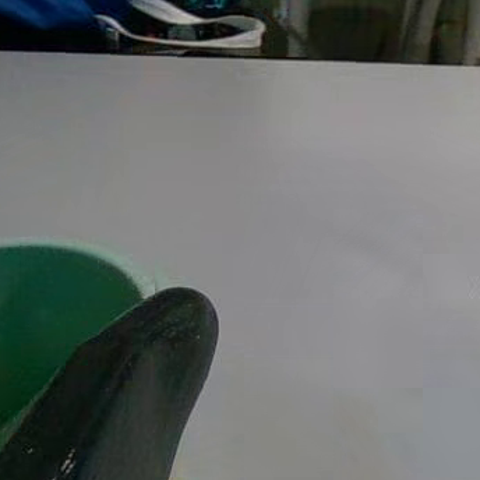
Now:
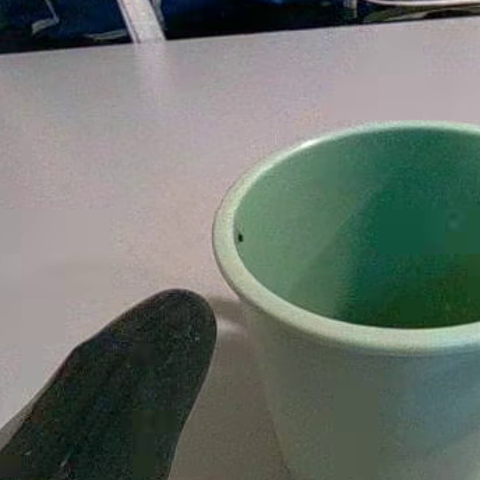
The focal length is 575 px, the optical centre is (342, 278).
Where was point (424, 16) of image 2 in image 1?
[183, 53]
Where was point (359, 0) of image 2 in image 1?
[120, 34]
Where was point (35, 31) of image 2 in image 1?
out of view
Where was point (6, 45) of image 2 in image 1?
out of view
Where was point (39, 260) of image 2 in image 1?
out of view
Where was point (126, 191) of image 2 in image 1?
out of view
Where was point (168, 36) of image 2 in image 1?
out of view
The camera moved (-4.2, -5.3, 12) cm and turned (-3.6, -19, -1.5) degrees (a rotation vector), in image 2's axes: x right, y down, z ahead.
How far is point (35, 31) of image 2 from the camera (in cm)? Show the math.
Match in image 1: out of view, so can't triangulate
Depth by eye ≈ 55.9 cm
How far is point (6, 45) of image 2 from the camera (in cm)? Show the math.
Match in image 1: out of view, so can't triangulate
Depth by eye ≈ 56.0 cm
